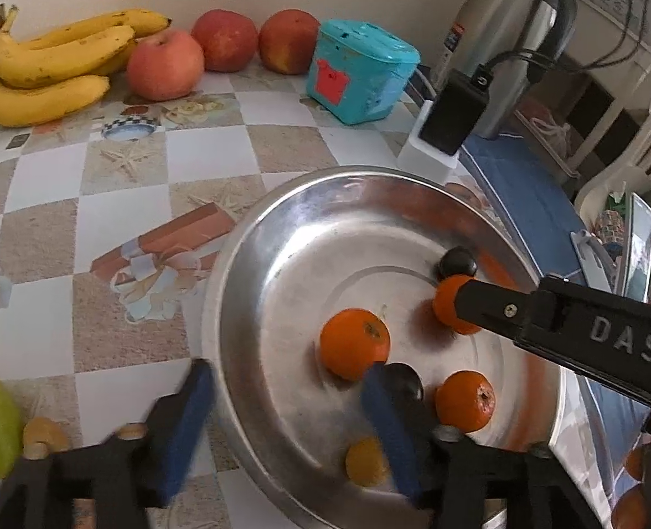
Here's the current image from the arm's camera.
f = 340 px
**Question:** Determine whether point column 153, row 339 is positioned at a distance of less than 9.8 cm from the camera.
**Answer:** No

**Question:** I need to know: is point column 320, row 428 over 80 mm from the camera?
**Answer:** Yes

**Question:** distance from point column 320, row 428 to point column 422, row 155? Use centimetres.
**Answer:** My estimate is 22.5 cm.

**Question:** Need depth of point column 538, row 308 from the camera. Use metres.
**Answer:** It's about 0.086 m away.

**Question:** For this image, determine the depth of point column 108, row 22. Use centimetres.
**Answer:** It's roughly 21.6 cm from the lens.

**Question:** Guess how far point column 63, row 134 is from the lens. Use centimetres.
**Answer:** Somewhere near 20.8 cm.

